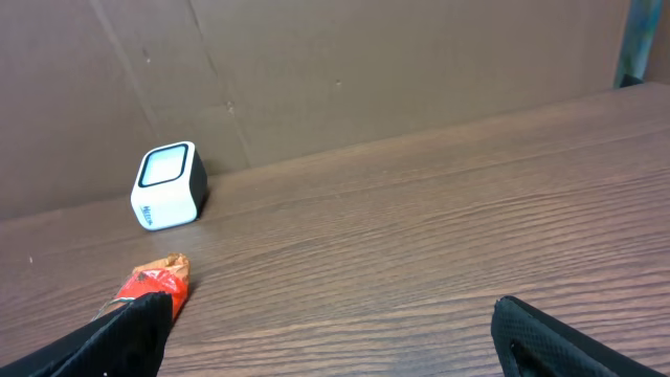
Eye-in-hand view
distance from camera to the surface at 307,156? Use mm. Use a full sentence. The distance between the lens and the surface at 307,156 is 639 millimetres.
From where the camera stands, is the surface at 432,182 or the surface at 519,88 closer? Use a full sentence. Between the surface at 432,182 and the surface at 519,88, the one closer to the camera is the surface at 432,182.
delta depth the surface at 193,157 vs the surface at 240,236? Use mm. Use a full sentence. How much farther the surface at 193,157 is than the surface at 240,236 from the camera: 81 millimetres.
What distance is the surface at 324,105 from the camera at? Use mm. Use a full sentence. In camera coordinates, the surface at 324,105 has a depth of 601 millimetres.
